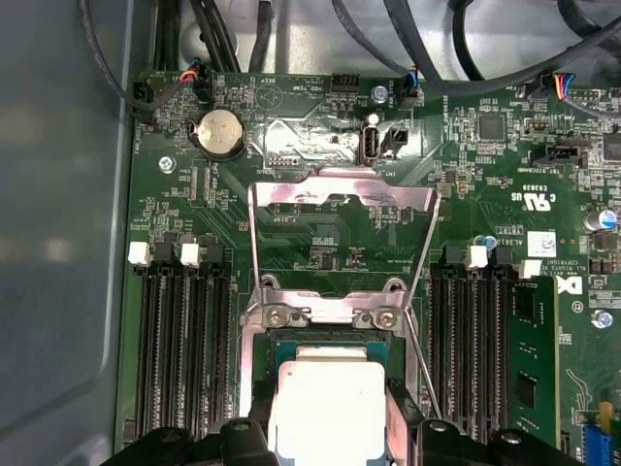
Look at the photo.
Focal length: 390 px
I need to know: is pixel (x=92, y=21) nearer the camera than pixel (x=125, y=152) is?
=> yes
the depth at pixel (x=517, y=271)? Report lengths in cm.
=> 15.7
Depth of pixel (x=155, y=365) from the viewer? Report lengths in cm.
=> 16.2
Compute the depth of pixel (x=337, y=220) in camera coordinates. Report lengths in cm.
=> 17.1
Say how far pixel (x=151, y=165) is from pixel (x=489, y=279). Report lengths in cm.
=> 15.5
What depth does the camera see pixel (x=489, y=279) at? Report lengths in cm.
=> 16.2
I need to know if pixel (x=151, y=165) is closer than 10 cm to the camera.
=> no
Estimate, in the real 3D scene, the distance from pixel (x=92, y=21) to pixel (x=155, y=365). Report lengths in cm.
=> 13.7
